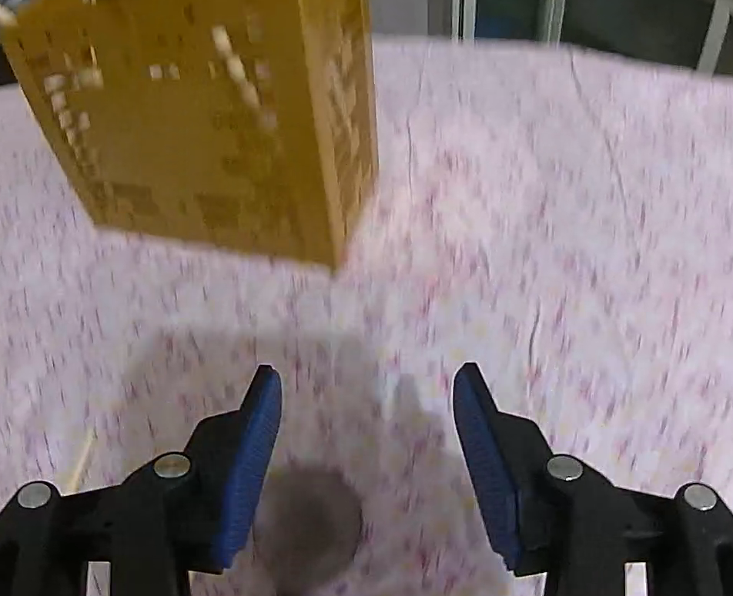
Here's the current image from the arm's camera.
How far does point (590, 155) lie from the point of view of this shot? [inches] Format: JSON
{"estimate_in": 9.4}
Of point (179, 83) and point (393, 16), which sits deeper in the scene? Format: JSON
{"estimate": "point (393, 16)"}
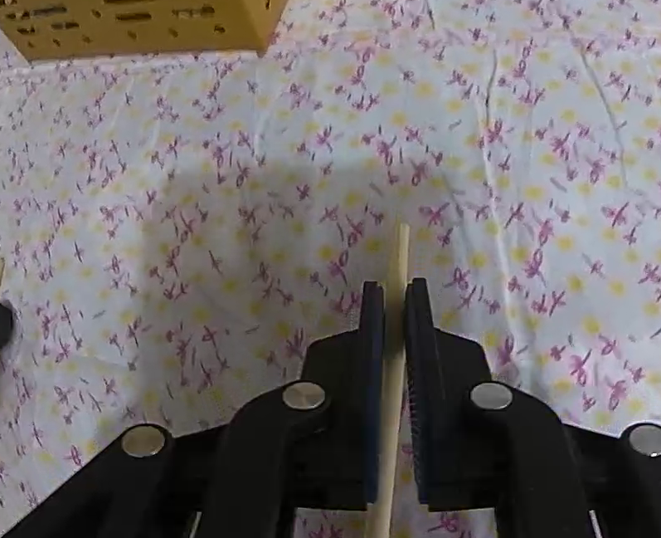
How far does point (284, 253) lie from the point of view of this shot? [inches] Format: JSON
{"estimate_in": 5.9}
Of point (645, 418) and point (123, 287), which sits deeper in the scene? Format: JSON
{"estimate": "point (123, 287)"}
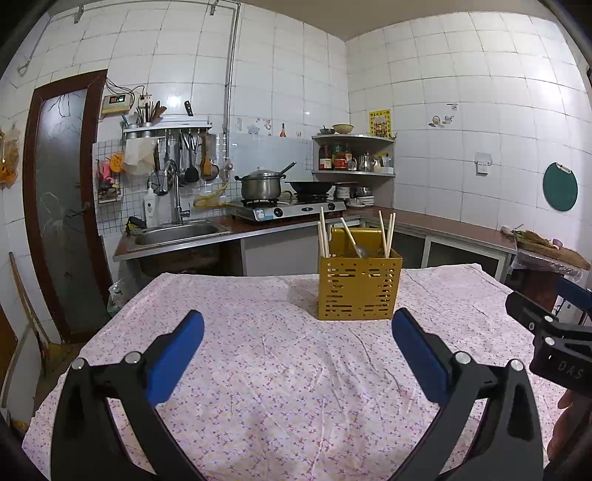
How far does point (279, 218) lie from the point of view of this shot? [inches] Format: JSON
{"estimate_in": 52.0}
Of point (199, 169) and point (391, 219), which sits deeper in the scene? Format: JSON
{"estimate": "point (199, 169)"}
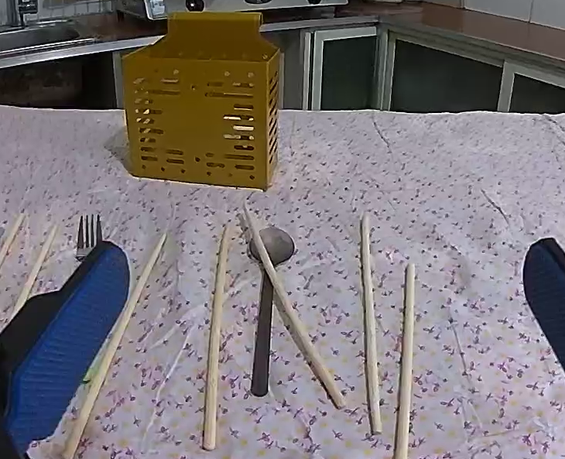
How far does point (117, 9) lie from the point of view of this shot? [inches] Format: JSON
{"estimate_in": 56.4}
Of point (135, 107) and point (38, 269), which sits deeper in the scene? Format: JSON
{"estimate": "point (135, 107)"}
